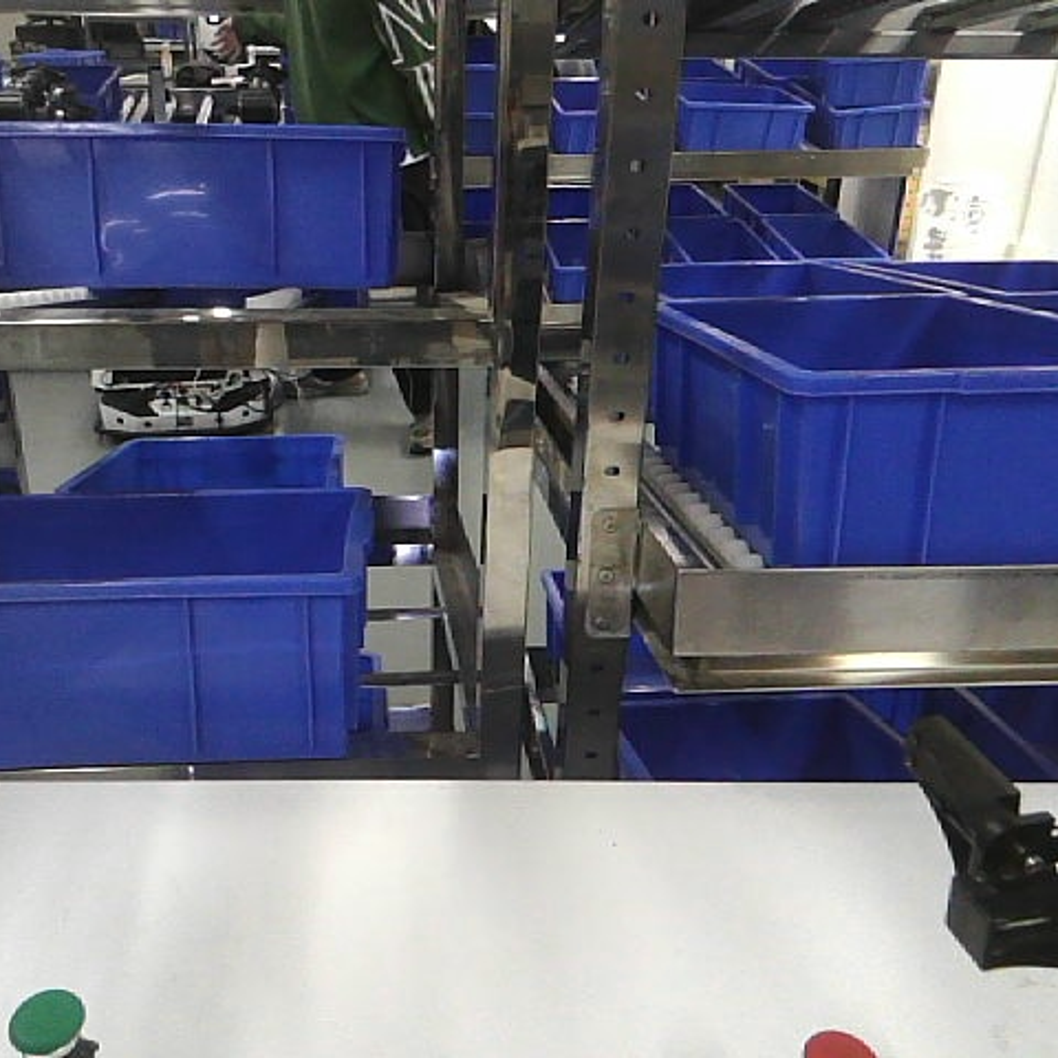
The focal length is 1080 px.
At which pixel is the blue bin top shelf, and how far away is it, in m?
(58, 203), 1.193 m
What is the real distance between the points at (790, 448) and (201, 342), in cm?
44.9
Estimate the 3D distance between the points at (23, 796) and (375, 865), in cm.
28.8
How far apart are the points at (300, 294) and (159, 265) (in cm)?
15.7
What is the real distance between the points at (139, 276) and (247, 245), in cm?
12.3
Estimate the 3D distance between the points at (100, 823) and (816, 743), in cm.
100.5
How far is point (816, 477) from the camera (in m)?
0.807
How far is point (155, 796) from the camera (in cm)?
84.3
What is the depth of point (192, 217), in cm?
118.8
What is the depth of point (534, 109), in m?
0.763
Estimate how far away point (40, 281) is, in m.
1.206
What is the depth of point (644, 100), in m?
0.786
